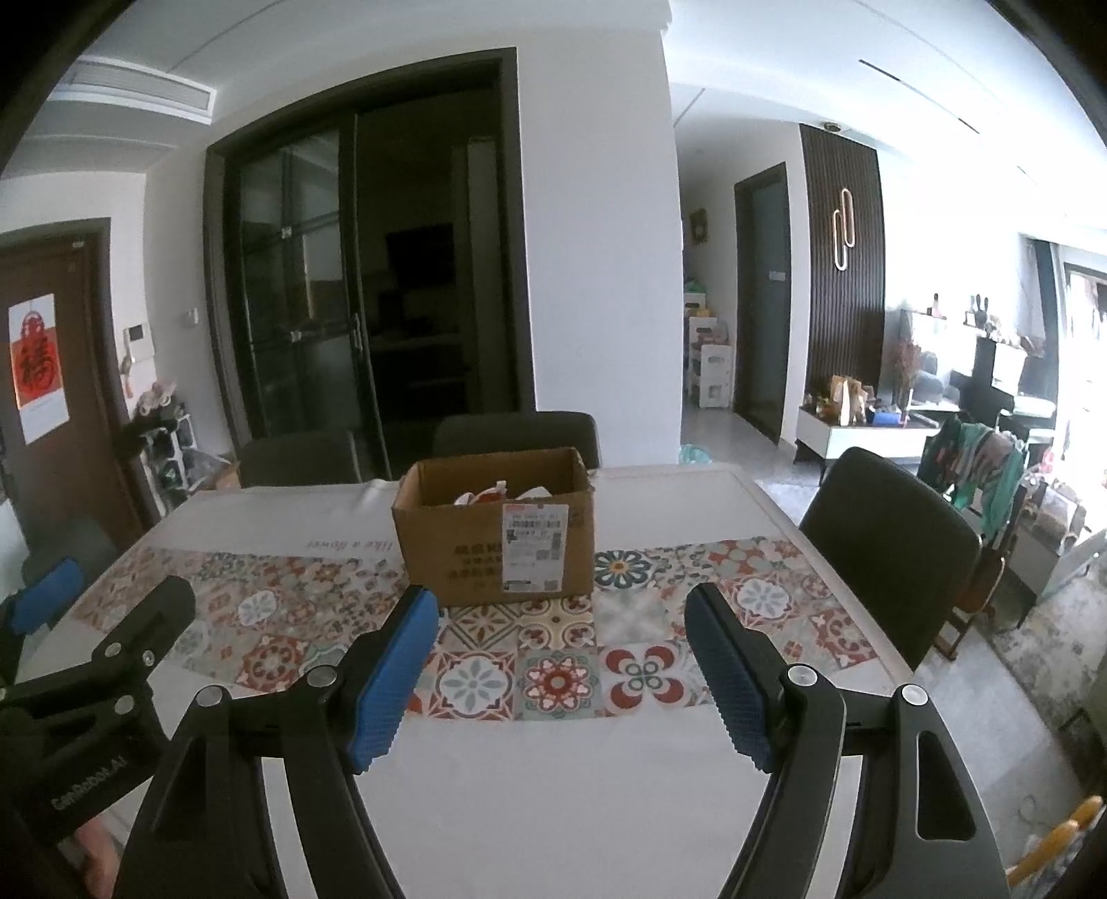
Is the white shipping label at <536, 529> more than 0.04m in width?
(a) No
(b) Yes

b

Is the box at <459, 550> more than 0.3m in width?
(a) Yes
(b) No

b

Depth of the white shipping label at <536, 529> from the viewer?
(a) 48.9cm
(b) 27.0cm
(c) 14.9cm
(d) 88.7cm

a

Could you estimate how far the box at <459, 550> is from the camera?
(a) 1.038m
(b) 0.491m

b

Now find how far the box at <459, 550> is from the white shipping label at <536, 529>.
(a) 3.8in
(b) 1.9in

a

